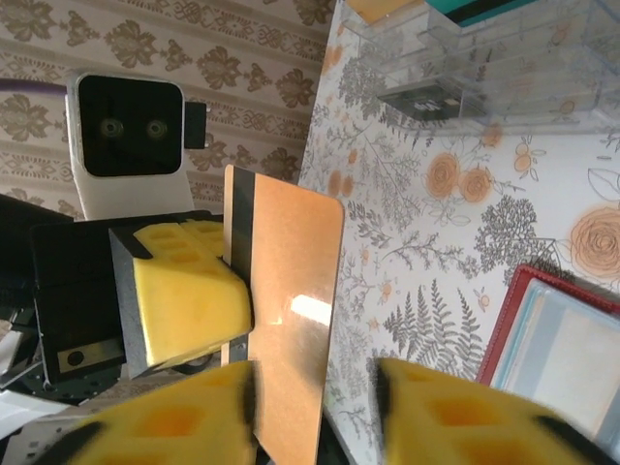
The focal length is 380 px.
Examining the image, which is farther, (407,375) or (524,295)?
(524,295)

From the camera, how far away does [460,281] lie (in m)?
0.304

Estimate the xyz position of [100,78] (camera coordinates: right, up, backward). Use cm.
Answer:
(-8.5, 6.1, -15.0)

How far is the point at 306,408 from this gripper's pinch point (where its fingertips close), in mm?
10

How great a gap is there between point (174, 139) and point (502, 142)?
0.232 meters

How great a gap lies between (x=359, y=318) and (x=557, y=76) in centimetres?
29.8

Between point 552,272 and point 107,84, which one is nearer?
point 107,84

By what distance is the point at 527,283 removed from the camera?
241mm

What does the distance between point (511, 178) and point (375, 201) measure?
177 millimetres

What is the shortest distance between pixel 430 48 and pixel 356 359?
1.103 ft

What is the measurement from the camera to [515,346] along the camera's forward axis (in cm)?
24.2

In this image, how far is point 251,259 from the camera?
0.362ft

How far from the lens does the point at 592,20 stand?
22.8 cm

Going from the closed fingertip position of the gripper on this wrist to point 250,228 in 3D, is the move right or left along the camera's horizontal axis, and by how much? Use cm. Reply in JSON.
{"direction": "left", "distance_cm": 1.9}

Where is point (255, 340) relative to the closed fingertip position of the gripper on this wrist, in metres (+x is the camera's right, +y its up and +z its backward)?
(-0.019, 0.003, -0.022)

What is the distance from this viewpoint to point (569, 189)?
23.1cm

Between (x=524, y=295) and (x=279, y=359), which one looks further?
(x=524, y=295)

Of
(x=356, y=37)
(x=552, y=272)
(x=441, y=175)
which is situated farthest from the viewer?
(x=356, y=37)

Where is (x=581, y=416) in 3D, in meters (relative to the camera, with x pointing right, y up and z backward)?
(0.146, -0.100, -0.203)

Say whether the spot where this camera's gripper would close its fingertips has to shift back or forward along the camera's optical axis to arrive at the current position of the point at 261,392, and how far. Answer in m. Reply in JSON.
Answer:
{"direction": "forward", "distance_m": 0.021}

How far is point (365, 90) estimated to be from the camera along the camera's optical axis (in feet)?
1.575

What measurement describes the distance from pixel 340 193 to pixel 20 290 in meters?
0.379

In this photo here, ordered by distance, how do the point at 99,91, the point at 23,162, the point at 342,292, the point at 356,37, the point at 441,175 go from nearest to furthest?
1. the point at 99,91
2. the point at 441,175
3. the point at 342,292
4. the point at 356,37
5. the point at 23,162

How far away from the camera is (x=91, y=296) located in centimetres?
15.6

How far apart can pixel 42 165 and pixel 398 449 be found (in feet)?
2.212

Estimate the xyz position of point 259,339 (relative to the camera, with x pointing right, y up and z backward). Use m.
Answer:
(-0.016, -0.032, -0.112)

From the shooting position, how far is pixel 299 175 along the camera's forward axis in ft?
2.176
